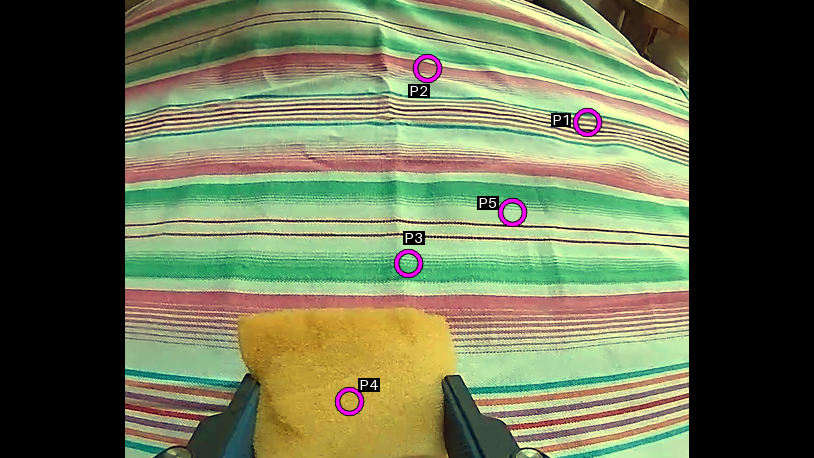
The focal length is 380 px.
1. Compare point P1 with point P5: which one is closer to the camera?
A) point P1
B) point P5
B) point P5
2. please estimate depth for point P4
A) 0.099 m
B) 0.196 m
A) 0.099 m
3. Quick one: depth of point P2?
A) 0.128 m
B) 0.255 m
B) 0.255 m
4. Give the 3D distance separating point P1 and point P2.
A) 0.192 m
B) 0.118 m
B) 0.118 m
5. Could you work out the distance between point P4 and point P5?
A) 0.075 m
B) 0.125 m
B) 0.125 m
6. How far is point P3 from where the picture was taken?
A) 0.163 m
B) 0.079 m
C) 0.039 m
A) 0.163 m
